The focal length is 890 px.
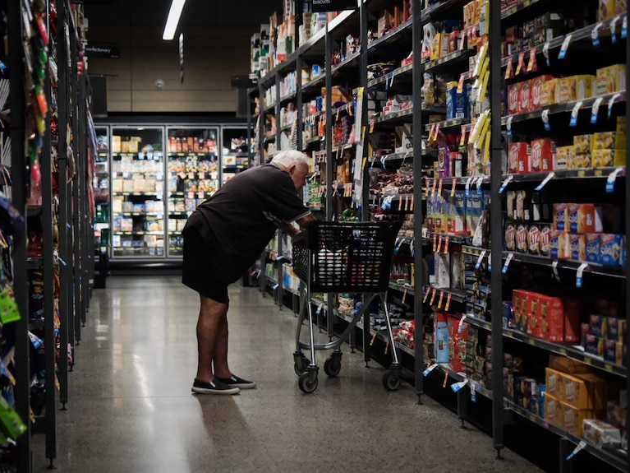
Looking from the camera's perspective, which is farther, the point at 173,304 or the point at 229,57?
the point at 229,57

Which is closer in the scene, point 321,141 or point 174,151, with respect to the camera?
point 321,141

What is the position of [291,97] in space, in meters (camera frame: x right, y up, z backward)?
(-0.28, 1.61, -10.35)

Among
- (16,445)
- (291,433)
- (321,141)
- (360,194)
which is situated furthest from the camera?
(321,141)

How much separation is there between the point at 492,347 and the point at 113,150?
12.8m

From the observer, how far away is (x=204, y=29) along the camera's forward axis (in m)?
16.2

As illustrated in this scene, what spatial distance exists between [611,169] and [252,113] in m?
11.6

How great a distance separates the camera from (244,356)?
7413 millimetres

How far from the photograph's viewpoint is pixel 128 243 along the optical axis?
16.5 m

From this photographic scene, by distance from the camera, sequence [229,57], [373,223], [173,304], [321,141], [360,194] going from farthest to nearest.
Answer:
[229,57] > [173,304] > [321,141] > [360,194] > [373,223]

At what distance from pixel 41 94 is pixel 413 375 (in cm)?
407

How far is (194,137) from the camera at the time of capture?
54.4ft

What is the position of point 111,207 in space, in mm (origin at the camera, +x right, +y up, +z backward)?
(-3587, 506, -15690)

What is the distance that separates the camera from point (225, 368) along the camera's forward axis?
6.12 m

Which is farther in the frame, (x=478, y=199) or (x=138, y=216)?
(x=138, y=216)

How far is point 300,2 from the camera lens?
9626mm

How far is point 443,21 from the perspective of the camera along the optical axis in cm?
569

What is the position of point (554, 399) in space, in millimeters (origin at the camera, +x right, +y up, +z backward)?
(1125, -765, -4182)

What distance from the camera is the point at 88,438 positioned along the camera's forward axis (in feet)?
15.9

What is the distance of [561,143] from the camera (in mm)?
4392

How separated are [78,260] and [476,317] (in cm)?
451

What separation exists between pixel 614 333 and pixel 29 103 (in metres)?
2.50

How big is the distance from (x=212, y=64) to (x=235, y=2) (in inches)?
47.0
